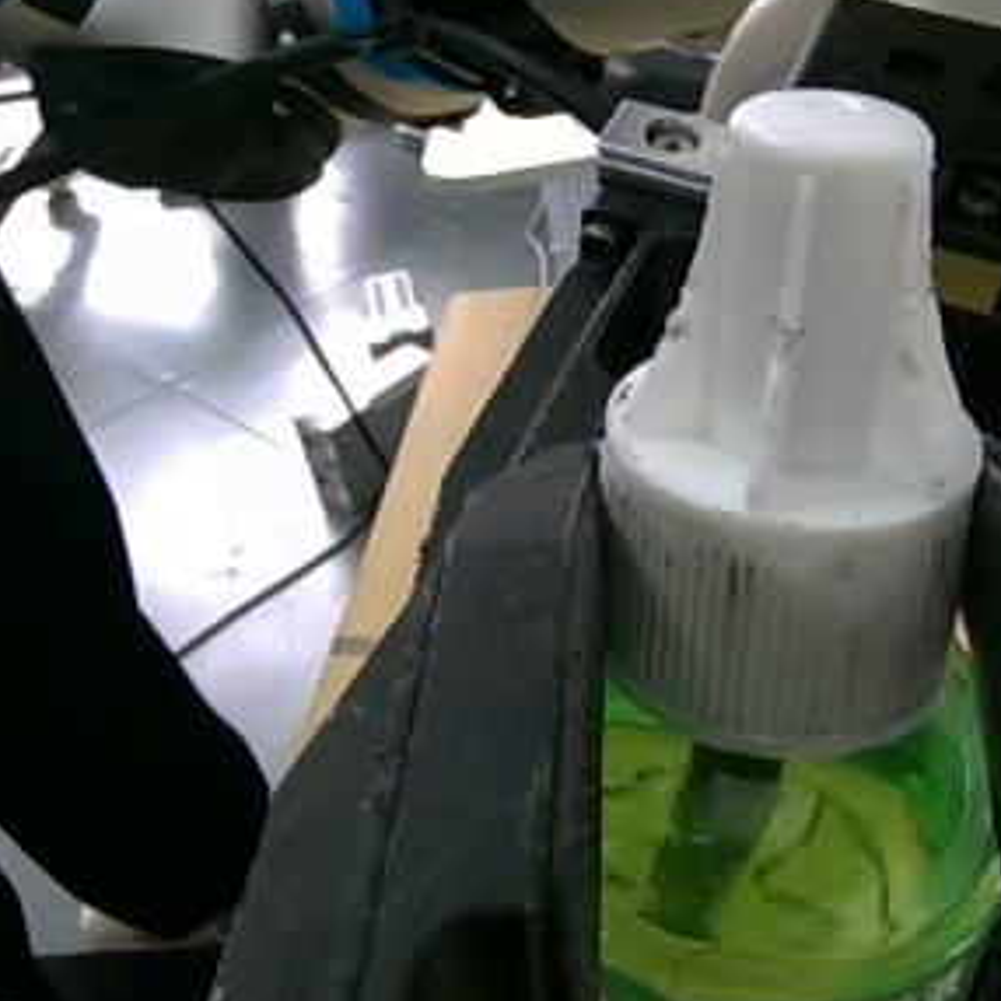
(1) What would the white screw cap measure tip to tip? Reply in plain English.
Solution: It's 4.5 centimetres long.
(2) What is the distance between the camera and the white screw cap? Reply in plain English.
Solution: Roughly 8.6 centimetres.
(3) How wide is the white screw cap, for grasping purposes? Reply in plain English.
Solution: I'd put it at 2.5 centimetres.
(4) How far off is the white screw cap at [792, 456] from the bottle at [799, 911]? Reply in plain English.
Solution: ~4.1 centimetres
